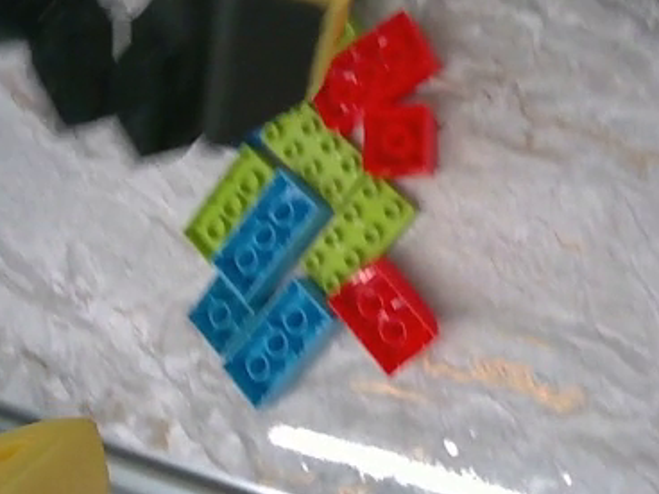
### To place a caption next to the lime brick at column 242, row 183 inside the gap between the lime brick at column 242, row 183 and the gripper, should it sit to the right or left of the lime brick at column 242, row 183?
Right

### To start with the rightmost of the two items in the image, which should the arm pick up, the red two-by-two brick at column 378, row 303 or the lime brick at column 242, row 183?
The red two-by-two brick

